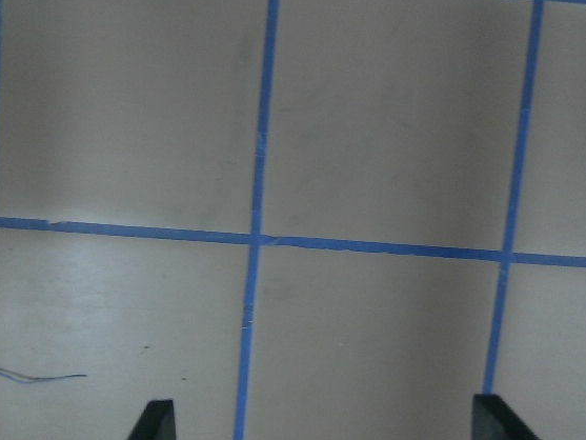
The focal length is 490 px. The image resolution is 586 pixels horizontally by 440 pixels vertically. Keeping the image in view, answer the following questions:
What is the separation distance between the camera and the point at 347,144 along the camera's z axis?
0.451 metres

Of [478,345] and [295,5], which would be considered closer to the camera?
[295,5]

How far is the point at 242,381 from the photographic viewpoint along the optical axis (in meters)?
0.467

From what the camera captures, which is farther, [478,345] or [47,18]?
[478,345]

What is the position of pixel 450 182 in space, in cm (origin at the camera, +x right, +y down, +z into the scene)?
(14.6, -3.5, 45.7)

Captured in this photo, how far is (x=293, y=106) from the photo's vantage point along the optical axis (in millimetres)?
446

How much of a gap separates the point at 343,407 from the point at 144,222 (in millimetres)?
260

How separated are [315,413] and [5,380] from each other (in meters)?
0.299

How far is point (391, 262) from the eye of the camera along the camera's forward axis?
0.462 metres

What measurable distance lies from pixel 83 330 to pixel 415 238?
1.063ft

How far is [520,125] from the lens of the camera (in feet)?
1.493

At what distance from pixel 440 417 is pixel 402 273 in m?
0.150

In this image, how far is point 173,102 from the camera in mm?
442

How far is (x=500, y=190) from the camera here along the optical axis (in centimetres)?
46.0

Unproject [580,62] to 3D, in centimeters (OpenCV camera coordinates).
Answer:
(26.2, -14.3, 45.2)

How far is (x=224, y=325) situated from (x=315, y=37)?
27.7 cm

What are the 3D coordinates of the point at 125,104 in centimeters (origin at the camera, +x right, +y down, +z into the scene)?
(-15.1, -10.4, 44.0)

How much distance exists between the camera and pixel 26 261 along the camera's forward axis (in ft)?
1.474

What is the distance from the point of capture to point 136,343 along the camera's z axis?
460mm

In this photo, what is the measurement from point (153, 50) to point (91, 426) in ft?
1.181
